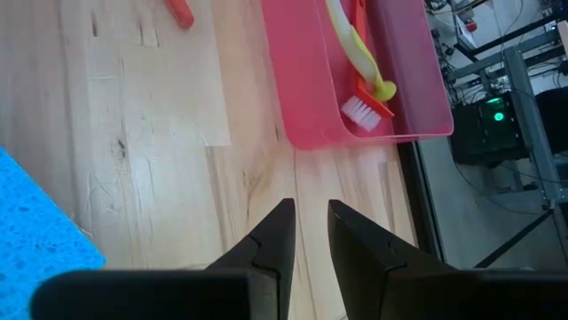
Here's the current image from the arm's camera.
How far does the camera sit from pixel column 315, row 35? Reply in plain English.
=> Looks like 22 cm.
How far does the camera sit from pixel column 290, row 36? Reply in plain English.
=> Looks like 24 cm.
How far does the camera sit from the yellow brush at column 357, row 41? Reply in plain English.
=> Looks like 28 cm.
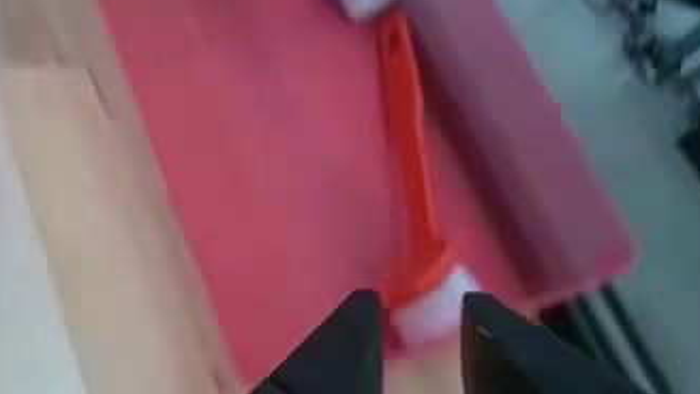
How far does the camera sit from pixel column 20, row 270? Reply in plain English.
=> Looks like 23 cm.
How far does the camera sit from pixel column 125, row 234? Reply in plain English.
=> Looks like 26 cm.
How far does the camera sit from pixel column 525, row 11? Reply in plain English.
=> Looks like 248 cm.
